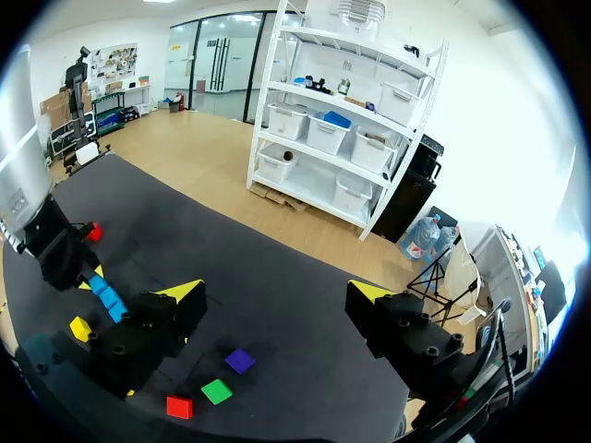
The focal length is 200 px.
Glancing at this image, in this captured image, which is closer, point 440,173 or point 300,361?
point 300,361

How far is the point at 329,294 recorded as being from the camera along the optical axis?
347mm

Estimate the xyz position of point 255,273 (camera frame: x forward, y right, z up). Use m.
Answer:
(0.352, -0.052, -0.109)

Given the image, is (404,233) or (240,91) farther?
(240,91)

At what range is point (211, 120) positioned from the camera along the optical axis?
2.981m

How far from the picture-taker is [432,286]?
1200 millimetres

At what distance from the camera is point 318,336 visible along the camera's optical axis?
28.0 centimetres

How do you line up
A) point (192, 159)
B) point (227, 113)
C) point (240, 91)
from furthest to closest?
point (227, 113) → point (240, 91) → point (192, 159)

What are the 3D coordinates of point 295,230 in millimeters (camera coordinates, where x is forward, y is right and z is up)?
(1492, 98, -115)

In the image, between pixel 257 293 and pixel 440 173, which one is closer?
pixel 257 293

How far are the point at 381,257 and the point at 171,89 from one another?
4639 mm

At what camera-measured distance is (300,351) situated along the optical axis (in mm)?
256

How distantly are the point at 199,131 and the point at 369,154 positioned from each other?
2.422m

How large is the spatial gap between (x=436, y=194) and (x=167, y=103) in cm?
465.9

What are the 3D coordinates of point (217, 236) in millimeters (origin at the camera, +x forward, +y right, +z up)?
(397, -139, -46)

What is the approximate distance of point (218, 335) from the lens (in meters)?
0.250

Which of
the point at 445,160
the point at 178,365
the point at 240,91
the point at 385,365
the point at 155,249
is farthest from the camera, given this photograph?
the point at 240,91

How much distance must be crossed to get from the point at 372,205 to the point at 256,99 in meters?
2.564

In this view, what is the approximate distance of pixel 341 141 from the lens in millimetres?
1229

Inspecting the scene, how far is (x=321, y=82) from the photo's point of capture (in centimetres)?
122.3

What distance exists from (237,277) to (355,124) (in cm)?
155.6

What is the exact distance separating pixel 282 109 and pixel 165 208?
1.142 m

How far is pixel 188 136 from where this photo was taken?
2368mm
